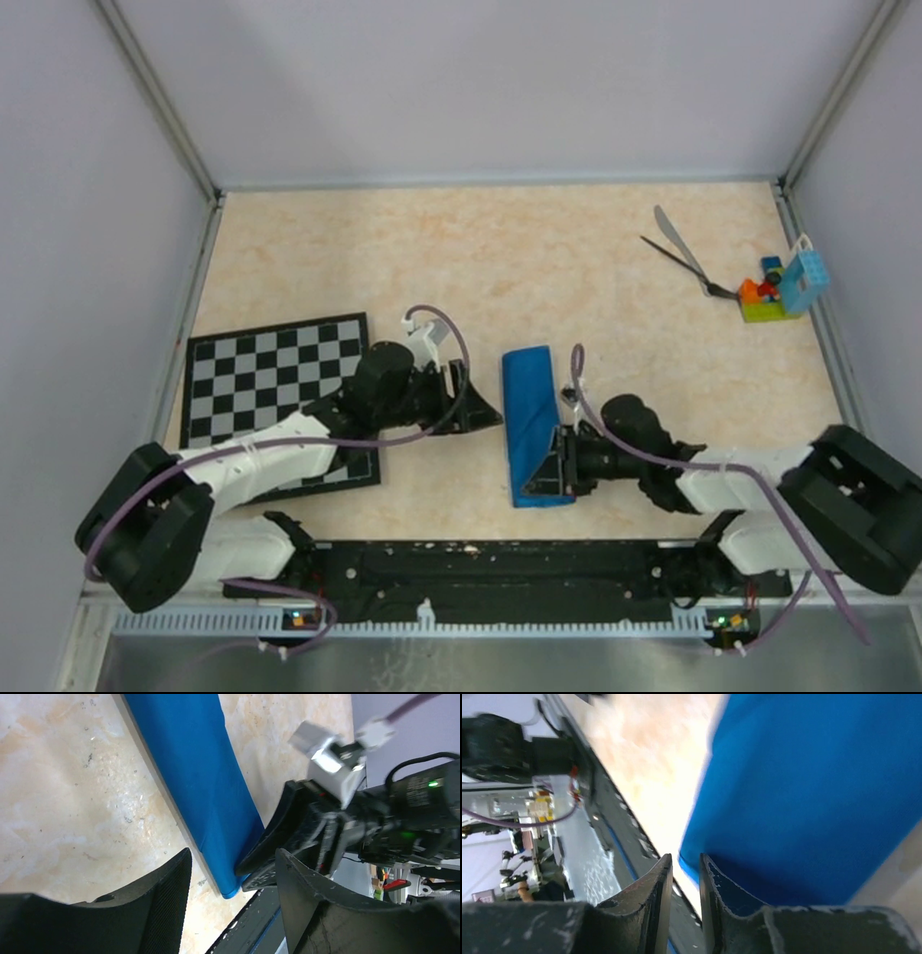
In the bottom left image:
| the narrow blue case at pixel <201, 775> fingertip range | 92 mm |
